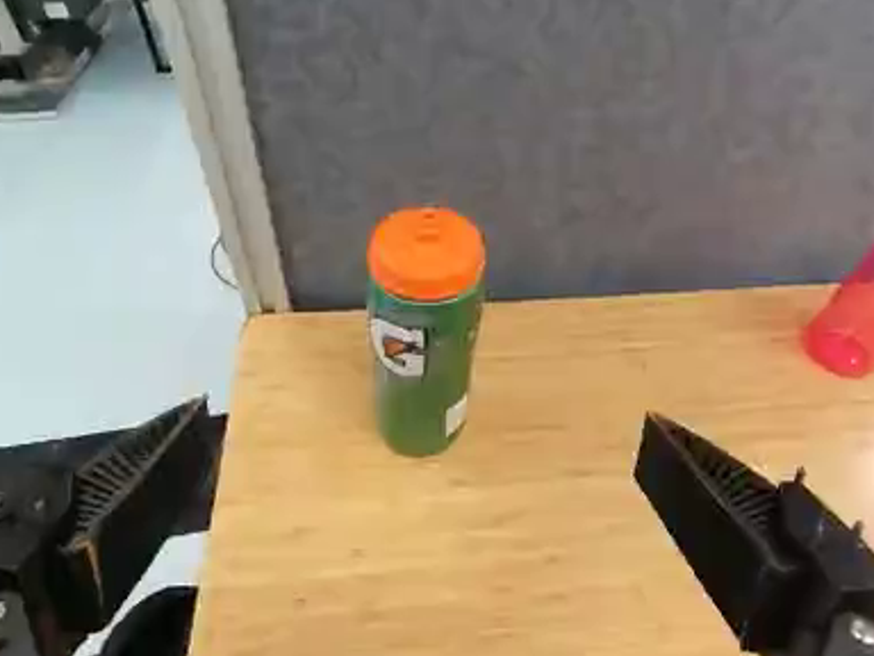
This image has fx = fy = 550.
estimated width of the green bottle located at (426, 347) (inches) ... 2.7
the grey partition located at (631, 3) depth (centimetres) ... 38.6
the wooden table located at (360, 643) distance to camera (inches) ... 13.7
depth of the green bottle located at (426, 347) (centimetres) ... 33.2
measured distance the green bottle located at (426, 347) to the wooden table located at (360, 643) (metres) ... 0.197
